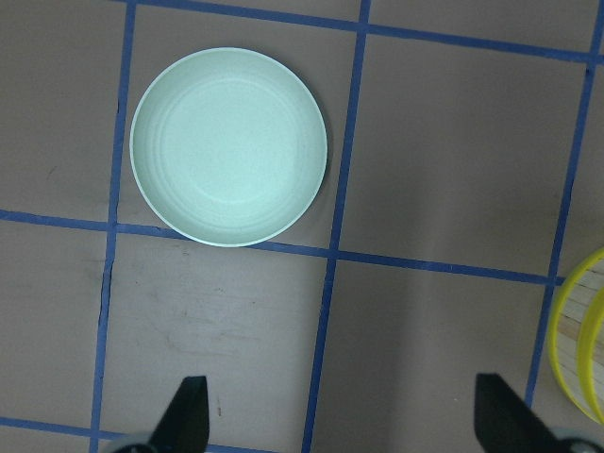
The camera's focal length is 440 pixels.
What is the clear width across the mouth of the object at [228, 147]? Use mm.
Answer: 191 mm.
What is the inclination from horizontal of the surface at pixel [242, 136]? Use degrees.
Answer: 0 deg.
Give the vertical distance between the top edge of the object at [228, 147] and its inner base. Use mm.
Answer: 22 mm.
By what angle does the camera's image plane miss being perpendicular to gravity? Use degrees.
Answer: 6 deg.
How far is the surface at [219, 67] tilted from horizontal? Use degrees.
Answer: 45 deg.
